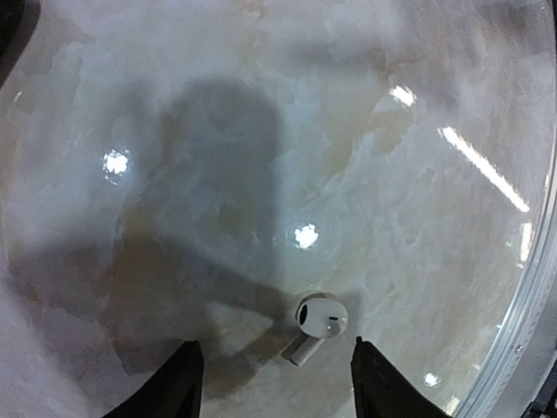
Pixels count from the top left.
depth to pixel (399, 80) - 4.3 in.
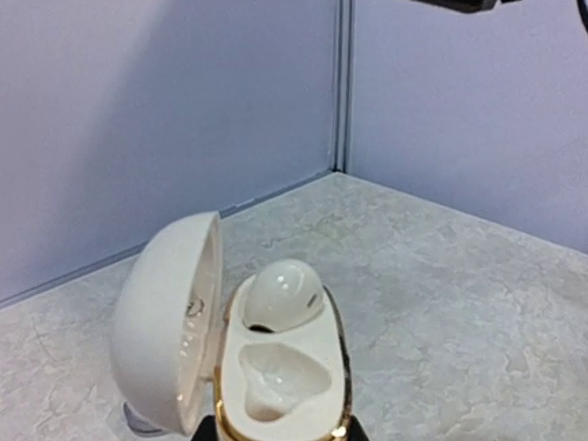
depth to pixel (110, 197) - 25.4 in.
